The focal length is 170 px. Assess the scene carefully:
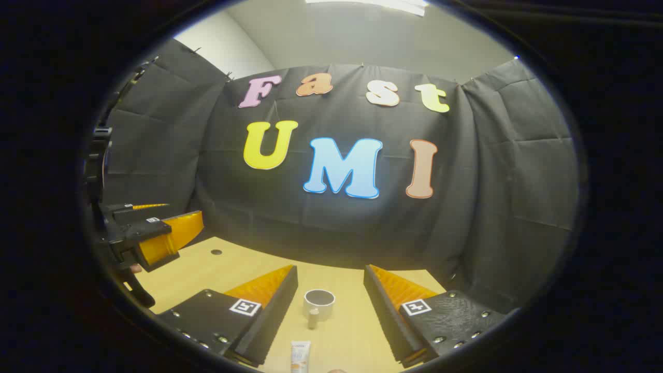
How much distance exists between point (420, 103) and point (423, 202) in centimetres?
62.0

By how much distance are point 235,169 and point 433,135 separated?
3.551 ft

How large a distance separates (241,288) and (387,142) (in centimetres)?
79.5

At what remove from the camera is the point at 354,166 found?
74.1 cm

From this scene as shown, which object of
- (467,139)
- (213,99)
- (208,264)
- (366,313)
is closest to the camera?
(366,313)

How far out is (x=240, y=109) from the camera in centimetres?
84.9

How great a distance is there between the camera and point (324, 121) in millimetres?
775

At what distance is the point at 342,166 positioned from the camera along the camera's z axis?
2.453 ft

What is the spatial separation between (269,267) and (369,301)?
0.400 m

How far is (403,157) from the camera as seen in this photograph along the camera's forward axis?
2.331 feet

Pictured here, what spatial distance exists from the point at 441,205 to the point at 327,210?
0.548 metres

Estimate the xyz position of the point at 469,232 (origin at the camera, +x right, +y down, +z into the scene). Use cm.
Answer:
(70.0, 24.0, 60.8)

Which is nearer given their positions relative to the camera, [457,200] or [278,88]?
[457,200]

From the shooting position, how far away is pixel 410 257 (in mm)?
679

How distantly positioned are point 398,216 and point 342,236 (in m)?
0.270

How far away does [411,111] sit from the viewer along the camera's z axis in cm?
71.7

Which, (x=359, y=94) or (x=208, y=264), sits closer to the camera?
(x=208, y=264)

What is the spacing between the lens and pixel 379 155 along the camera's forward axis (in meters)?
0.727

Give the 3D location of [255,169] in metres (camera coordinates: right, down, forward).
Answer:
(-0.404, -0.130, 0.801)

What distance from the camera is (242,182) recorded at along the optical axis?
807 millimetres

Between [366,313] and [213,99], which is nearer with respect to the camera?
[366,313]

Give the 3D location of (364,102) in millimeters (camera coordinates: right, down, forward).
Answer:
(172, -534, 755)

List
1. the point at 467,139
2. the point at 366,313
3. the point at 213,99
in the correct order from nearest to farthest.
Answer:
the point at 366,313 < the point at 467,139 < the point at 213,99
